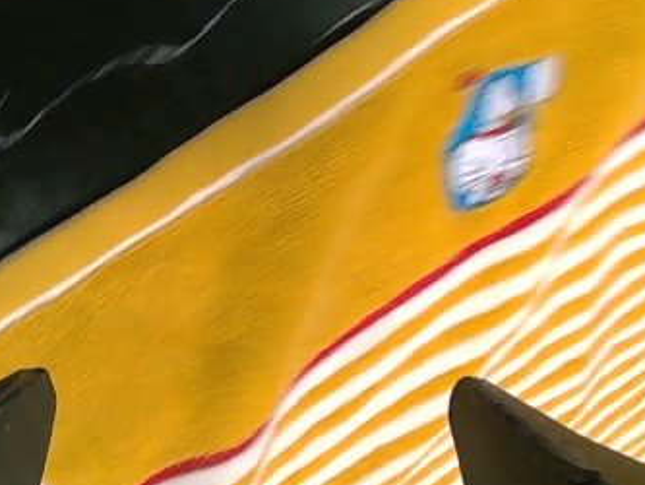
excess range of pixel (x=266, y=291) relative to pixel (x=250, y=51) (metres)	0.032
pixel (x=634, y=152)/pixel (x=173, y=482) farther from lens	pixel (x=634, y=152)
3D dist pixel (x=173, y=482) to pixel (x=634, y=152) (metres)	0.198
pixel (x=456, y=355) range from camera (metres)	0.282
pixel (x=587, y=266) distance to camera (metres)	0.301
lens-to-pixel (x=425, y=388) distance (metres)	0.281
